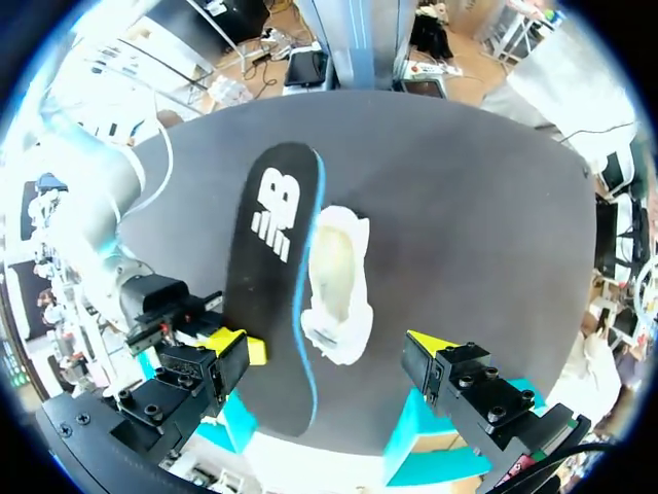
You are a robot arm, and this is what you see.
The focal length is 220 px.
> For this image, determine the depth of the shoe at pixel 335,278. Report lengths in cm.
37 cm
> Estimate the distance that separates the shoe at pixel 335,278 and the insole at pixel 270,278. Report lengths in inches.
10 in
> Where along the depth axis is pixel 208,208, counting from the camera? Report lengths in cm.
46 cm
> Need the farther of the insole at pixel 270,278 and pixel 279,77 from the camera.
pixel 279,77
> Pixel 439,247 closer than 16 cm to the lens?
no
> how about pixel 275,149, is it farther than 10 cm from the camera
yes
